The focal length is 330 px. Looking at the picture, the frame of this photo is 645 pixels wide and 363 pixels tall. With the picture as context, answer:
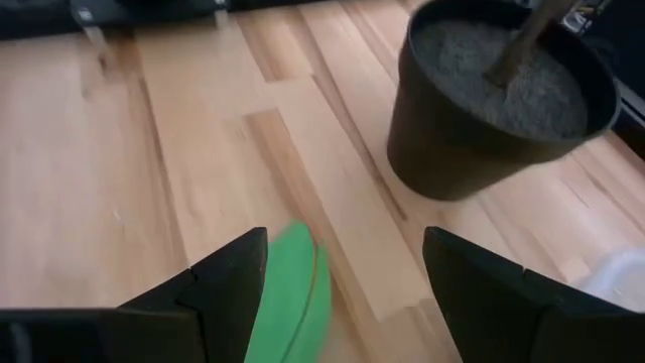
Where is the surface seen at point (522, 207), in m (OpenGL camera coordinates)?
(0.155, -0.018, -0.250)

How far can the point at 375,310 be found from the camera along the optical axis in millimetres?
197

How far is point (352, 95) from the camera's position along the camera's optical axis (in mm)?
288

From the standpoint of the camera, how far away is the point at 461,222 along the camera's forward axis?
0.775ft

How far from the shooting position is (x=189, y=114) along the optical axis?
25.4 cm

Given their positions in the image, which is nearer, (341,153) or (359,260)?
(359,260)

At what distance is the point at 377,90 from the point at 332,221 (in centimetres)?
13.8

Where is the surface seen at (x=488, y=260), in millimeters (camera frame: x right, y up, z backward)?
(41, -19, -80)

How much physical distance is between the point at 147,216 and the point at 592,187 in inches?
13.47

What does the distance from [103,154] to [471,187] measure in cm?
25.5

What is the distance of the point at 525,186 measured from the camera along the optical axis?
0.26 metres

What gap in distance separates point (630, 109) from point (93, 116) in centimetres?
45.9

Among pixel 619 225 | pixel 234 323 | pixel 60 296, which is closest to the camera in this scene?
pixel 234 323

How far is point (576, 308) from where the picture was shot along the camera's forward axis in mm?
58

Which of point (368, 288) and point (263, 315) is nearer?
point (263, 315)

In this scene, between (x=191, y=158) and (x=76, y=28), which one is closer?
(x=191, y=158)

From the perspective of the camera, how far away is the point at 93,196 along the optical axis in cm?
21.1

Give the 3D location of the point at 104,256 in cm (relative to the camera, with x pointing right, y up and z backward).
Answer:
(-12.9, -4.3, -19.3)

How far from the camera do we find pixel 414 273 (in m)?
0.21

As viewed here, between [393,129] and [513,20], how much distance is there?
99 millimetres

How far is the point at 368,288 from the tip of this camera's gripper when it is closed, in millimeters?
107

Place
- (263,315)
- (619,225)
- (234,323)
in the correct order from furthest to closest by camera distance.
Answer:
(619,225), (263,315), (234,323)

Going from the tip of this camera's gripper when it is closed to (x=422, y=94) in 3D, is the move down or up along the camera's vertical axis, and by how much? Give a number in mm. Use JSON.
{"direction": "up", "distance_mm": 66}

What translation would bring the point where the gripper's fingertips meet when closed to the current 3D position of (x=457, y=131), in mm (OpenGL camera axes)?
(60, 46, -60)

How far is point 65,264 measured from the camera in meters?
0.19

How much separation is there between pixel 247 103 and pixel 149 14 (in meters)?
0.12

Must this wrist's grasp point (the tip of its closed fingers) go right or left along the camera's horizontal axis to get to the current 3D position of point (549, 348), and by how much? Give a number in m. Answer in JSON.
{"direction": "right", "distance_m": 0.030}
